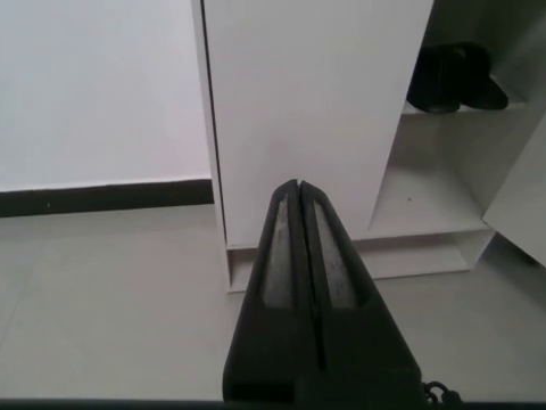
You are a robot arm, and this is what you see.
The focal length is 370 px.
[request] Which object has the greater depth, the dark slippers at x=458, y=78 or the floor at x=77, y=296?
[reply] the floor
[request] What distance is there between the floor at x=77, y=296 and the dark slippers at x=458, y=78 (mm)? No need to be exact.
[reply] 754 millimetres
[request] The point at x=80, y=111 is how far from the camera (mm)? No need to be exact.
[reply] 679 millimetres
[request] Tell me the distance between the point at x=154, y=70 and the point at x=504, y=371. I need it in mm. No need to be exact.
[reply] 779 millimetres
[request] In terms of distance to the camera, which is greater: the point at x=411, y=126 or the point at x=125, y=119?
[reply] the point at x=411, y=126
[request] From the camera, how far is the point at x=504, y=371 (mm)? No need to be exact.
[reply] 620 millimetres
